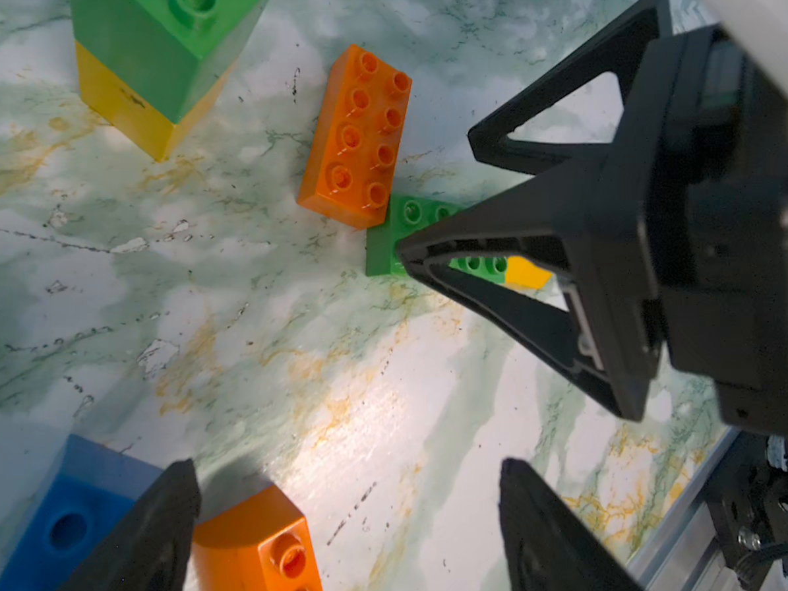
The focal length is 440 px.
Relative to the jaws and in their own frame, the small orange sloped lego brick located at (262, 569) is 2.2 cm left, 5.2 cm down and 1.1 cm forward.
Relative to the jaws and in their own frame, the blue brick located at (56, 541) is 6.3 cm left, 1.4 cm down and 0.3 cm back.
